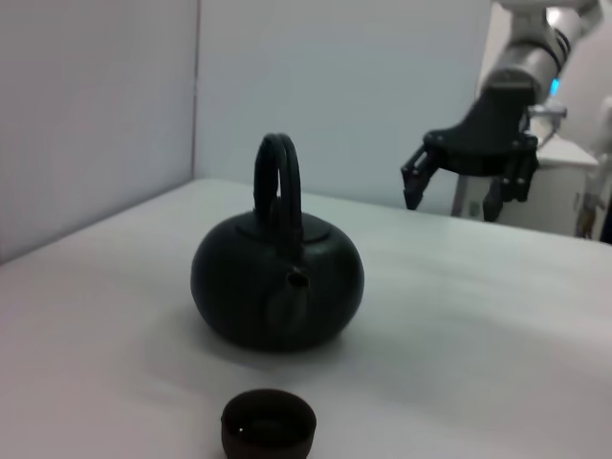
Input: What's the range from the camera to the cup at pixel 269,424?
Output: approx. 33.6 cm
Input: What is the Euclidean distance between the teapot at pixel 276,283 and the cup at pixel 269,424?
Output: approx. 9.3 cm
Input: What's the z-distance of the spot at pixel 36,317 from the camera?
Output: approx. 45.4 cm
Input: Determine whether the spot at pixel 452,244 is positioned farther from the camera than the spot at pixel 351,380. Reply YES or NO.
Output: YES
